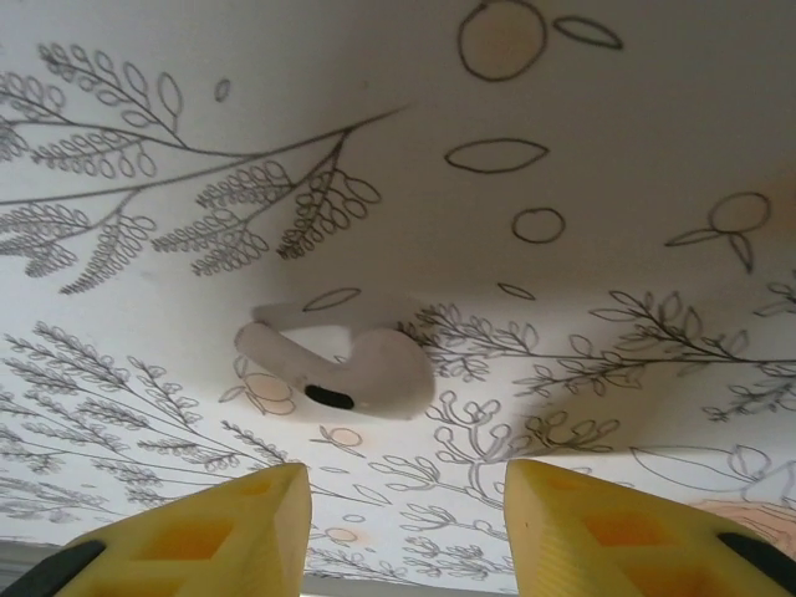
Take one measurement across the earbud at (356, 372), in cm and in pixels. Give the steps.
Actual span ≈ 2.8 cm
Endpoints: (262, 367), (431, 376)
Apparent span = sqrt((431 - 262)^2 + (376 - 367)^2) = 169 px
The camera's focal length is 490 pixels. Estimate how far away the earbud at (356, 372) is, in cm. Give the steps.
Depth = focal length * actual span / apparent span = 490 * 2.8 / 169 = 8.1 cm
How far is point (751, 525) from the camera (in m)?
0.10
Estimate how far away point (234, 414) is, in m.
0.10
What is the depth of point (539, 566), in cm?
7.3
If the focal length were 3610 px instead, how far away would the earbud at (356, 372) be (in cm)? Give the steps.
Depth = focal length * actual span / apparent span = 3610 * 2.8 / 169 = 59.8 cm
